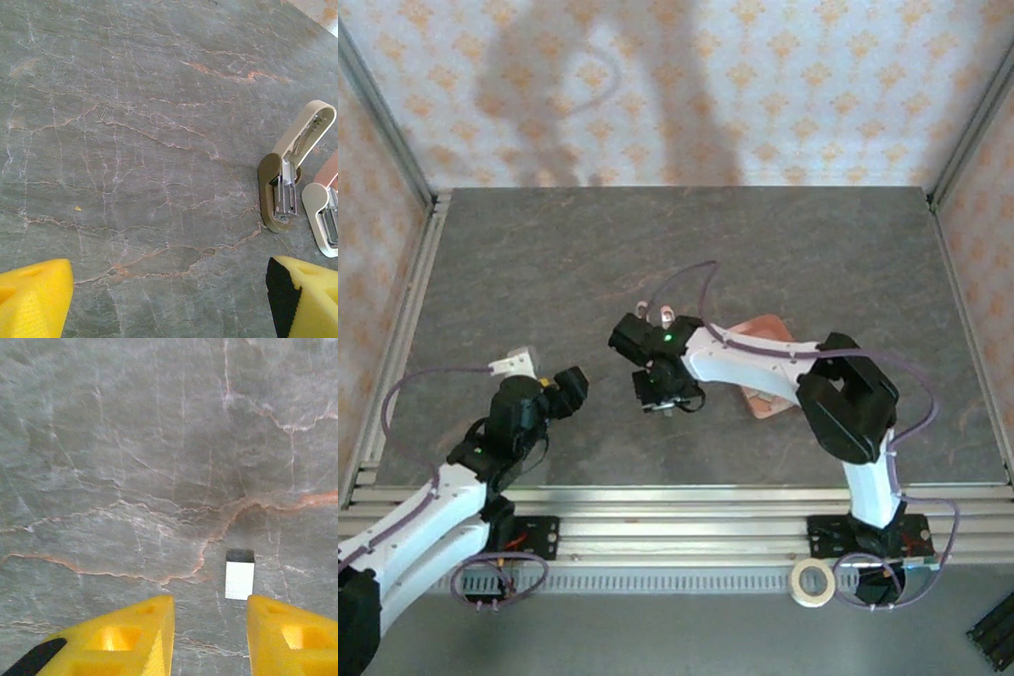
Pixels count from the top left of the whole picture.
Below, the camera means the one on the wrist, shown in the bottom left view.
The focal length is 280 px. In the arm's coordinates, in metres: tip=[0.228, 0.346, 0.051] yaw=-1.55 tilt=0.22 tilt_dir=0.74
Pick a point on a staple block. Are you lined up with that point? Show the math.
Staple block: pixel (239, 576)
Going straight down, the gripper lands at: (222, 558)
Gap right in the picture ≈ 0.008 m
Gap up in the picture ≈ -0.006 m
Picture right, in the arm's axes = (cos(yaw), sin(yaw)) = (cos(-1.55), sin(-1.55)) = (0.021, -1.000)
Picture up, in the arm's axes = (-sin(yaw), cos(yaw)) = (1.000, 0.021)
Move = gap right × picture right + gap up × picture up = 0.008 × (0.021, -1.000) + (-0.006) × (1.000, 0.021) = (-0.006, -0.008) m
Goal = tip + move = (0.228, 0.346) + (-0.006, -0.008) = (0.222, 0.338) m
Length of the move = √((-0.006)² + (-0.008)²) = 0.010 m
Lined up (within 0.02 m)? 0.010 < 0.02, so yes
